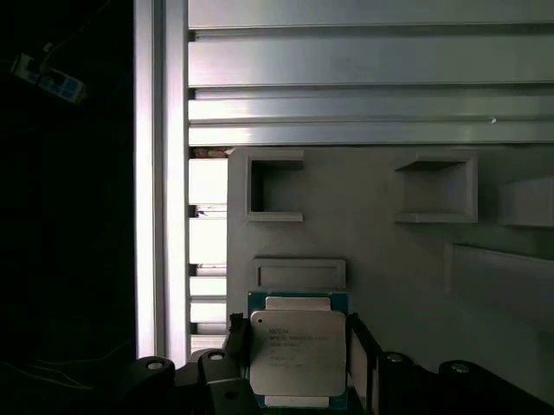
1. Along the camera's depth axis, how much farther is the flat grey fixture plate seen at <389, 295> than the cpu seen at <299, 354>, in centimetres? Roughly is fine. Digits only.
7
2. depth of the surface at <54, 50> relative to the surface at <143, 362>, how much more
In centimetres, please. Roughly is fine. Digits only.
96
3. Are the camera and the surface at <425, 119> more than 32 cm apart? (Y/N)
N
4. How far does the camera sit from the ribbed aluminium table slats seen at <346, 70>, in centimetres? Roughly is fine. Digits only.
23
5. Where along the depth axis is the surface at <379, 373>, counting from the camera, in centimetres? Roughly is fine. Digits only.
10
6. Would you say the surface at <453, 281> sits under 10 cm away from the camera? (Y/N)
N
